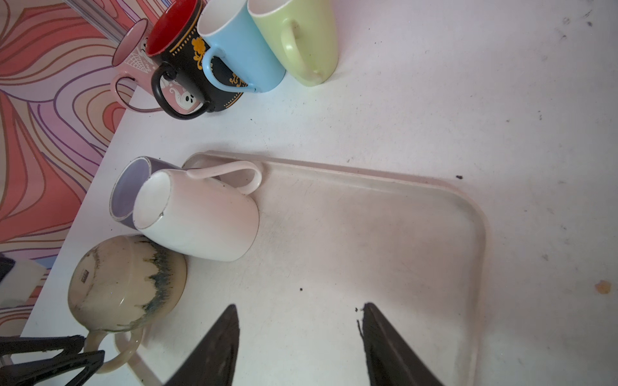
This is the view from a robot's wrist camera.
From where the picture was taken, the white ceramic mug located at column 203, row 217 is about 20 cm away.
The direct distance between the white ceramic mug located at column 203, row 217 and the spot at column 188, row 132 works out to 26 cm.
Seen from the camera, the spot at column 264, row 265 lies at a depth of 23 cm.
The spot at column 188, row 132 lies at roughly 40 cm from the camera.
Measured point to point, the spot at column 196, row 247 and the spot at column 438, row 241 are 21 cm apart.
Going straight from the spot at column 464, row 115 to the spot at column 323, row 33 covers 16 cm.
